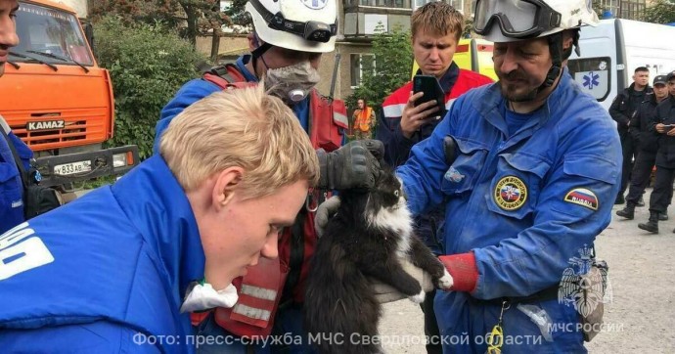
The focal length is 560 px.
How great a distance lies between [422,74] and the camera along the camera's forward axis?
11.3 feet

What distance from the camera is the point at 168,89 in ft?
49.0

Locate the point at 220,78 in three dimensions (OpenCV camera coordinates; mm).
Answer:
(-474, -399, 2287)

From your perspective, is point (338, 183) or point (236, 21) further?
point (236, 21)

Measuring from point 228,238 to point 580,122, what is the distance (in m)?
1.42

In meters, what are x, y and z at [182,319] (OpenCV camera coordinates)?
(-0.38, 0.35, 1.38)

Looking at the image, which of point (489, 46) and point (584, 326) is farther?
point (489, 46)

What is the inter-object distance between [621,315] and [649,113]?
5.88 m

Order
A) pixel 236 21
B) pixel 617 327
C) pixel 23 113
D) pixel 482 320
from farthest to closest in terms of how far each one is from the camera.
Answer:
pixel 236 21, pixel 23 113, pixel 617 327, pixel 482 320

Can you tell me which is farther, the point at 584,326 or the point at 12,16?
the point at 12,16

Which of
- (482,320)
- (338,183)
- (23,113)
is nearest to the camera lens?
(338,183)

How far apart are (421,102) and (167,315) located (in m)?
2.42

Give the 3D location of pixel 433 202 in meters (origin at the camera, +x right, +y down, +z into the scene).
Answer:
(0.44, 0.12, 2.56)

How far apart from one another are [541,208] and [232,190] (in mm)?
1264

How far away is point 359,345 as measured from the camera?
2115 mm

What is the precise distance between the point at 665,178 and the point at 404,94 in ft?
23.8

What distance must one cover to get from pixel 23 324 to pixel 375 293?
4.41ft

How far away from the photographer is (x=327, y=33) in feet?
8.04

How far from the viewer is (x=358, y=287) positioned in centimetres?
207

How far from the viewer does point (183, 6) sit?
20.3 m

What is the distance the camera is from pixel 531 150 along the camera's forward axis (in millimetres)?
2162

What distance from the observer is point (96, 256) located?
1087 millimetres

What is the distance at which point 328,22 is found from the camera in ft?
8.13
